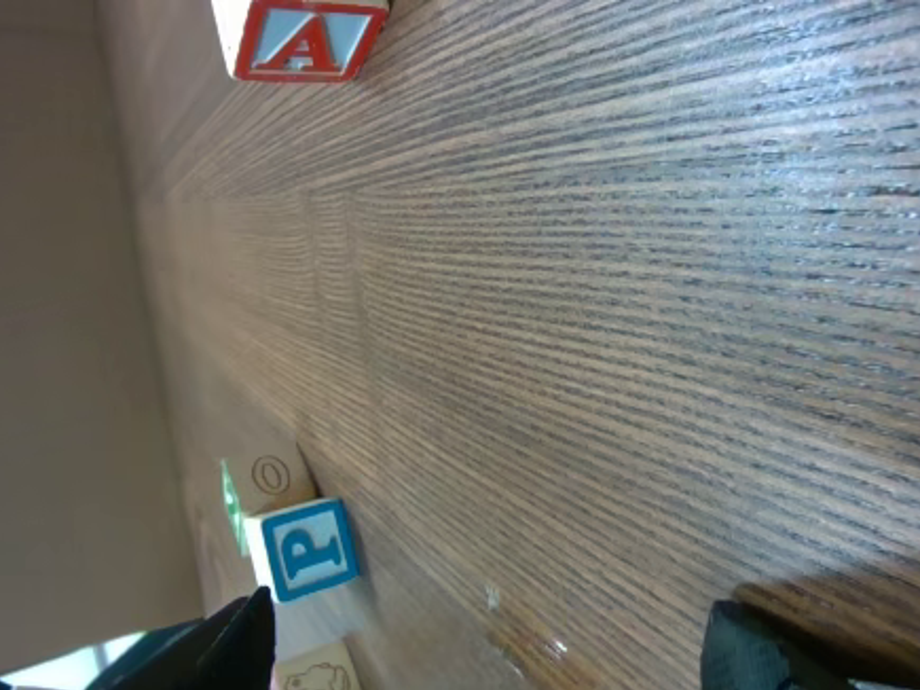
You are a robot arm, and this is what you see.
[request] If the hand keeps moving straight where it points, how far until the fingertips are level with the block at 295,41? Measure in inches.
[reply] 3.6 inches
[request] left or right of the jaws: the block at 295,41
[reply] left
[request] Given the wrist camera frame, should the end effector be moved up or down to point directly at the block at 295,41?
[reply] up
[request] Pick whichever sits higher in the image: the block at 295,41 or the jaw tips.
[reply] the block at 295,41
